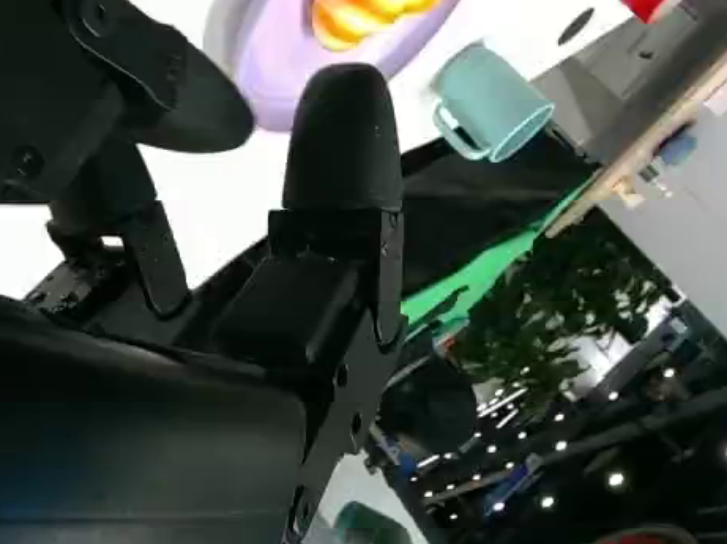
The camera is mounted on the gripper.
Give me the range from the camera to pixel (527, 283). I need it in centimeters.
I'd estimate 444.0 centimeters.
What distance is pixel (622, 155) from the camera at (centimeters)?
Around 207.6 centimeters.
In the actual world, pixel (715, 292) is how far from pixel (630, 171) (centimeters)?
The distance is about 84.3 centimeters.
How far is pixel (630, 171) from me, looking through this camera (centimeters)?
Roughly 228.9 centimeters from the viewpoint.
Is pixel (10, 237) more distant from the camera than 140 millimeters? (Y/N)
Y
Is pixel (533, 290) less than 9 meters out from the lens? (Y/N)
Y
